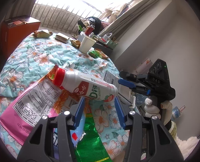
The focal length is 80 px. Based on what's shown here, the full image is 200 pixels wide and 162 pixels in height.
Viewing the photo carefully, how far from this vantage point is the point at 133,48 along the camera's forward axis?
4.438 feet

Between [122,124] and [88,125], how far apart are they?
0.12m

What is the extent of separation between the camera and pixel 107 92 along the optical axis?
21.9 centimetres

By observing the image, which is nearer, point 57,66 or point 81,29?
point 57,66

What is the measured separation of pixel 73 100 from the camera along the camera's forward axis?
0.18 metres

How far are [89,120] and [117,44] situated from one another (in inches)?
55.23

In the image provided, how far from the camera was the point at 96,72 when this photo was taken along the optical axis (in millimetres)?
348

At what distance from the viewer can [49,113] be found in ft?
0.37

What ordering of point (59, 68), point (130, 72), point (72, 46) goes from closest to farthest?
point (59, 68) → point (72, 46) → point (130, 72)

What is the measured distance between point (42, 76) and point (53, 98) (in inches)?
2.96

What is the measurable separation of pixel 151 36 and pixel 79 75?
180.1 cm

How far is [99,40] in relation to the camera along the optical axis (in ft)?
3.76

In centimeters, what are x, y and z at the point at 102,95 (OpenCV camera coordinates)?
(0.7, 4.0, 21.1)

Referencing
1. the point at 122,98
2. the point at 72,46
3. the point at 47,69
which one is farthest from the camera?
the point at 72,46

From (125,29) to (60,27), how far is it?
1.70 m

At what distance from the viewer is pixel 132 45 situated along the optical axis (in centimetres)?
125.7

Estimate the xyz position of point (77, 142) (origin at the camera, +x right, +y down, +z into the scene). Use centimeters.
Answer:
(-4.0, 11.0, 10.3)

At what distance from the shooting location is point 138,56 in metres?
1.68

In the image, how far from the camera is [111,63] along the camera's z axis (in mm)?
538

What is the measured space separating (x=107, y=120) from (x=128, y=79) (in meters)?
0.14

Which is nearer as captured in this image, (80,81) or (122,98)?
(80,81)

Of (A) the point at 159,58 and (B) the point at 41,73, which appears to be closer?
(B) the point at 41,73

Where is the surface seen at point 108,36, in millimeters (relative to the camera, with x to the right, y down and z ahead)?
(150, -772, 1199)
